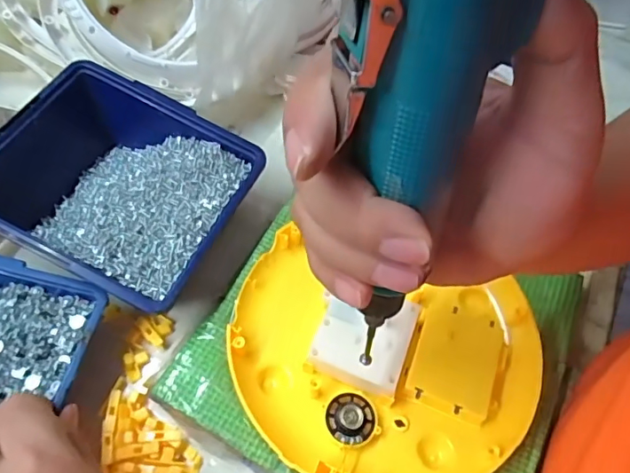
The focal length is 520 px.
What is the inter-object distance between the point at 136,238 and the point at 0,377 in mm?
110

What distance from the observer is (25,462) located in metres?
0.219

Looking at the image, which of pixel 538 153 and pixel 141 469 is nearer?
pixel 538 153

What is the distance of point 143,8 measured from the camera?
1.573ft

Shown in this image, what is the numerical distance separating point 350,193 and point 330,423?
18.5 centimetres

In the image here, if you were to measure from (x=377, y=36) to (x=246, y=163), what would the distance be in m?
0.261

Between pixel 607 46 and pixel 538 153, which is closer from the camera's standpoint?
pixel 538 153

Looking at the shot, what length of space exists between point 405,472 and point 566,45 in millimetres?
243

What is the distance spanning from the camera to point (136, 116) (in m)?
0.395

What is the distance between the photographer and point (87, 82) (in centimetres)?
38.6

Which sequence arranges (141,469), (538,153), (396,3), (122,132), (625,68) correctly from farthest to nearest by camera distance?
1. (625,68)
2. (122,132)
3. (141,469)
4. (538,153)
5. (396,3)

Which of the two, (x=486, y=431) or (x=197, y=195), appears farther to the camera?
(x=197, y=195)

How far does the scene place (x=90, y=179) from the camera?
1.333 feet

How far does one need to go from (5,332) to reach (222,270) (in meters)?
0.139

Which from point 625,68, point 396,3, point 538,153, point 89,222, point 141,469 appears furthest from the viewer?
point 625,68

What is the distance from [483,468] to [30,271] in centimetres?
29.1

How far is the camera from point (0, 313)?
315 mm

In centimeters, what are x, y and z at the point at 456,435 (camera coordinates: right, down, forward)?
(8.2, 11.4, 30.9)

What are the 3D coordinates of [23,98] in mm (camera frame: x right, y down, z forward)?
(-265, -126, 462)

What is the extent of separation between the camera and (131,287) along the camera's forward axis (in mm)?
323

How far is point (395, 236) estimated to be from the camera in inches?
6.35

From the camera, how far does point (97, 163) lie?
0.419 meters

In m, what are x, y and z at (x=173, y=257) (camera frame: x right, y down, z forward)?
(-0.091, 0.013, 0.334)
